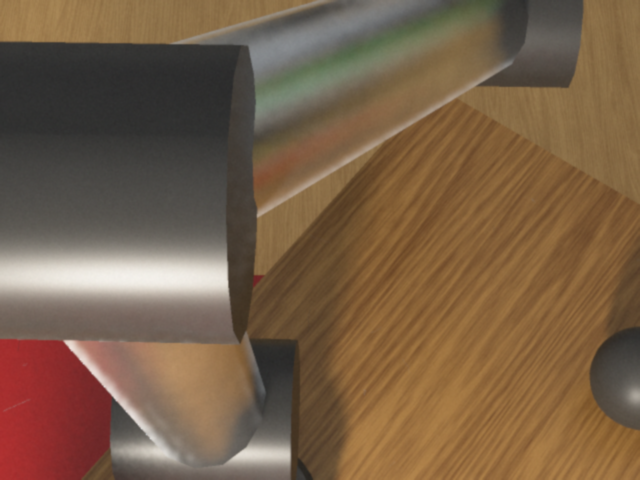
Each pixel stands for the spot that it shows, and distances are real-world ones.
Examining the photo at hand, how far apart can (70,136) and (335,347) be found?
1.511ft

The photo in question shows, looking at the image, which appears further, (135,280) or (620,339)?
(620,339)

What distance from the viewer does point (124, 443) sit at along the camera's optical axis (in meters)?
0.436

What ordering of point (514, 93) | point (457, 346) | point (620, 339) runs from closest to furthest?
1. point (620, 339)
2. point (457, 346)
3. point (514, 93)

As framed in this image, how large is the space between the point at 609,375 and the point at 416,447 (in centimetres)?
11.3

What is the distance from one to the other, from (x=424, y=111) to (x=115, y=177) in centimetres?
18.0

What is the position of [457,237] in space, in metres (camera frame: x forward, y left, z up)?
(0.698, -0.085, 0.002)

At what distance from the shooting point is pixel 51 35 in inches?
65.69

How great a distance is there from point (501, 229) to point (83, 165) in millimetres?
513

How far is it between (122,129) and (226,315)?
0.042 metres

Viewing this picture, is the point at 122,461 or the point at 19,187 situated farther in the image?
the point at 122,461

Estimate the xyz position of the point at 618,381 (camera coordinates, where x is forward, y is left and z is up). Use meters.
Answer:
(0.597, -0.158, -0.075)

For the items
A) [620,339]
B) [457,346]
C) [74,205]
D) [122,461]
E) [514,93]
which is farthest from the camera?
[514,93]

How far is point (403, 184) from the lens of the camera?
0.719 m

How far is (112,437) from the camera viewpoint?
43.5cm

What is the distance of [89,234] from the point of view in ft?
0.702

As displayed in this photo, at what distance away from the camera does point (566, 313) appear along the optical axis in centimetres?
67.1

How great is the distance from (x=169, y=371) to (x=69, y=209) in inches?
3.86

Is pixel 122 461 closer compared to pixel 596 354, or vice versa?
pixel 122 461

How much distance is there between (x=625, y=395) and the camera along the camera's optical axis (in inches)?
23.45

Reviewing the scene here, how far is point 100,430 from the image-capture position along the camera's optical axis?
2.100ft

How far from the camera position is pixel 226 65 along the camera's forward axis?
22.3cm

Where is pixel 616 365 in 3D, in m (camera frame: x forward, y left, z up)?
(0.599, -0.158, -0.067)
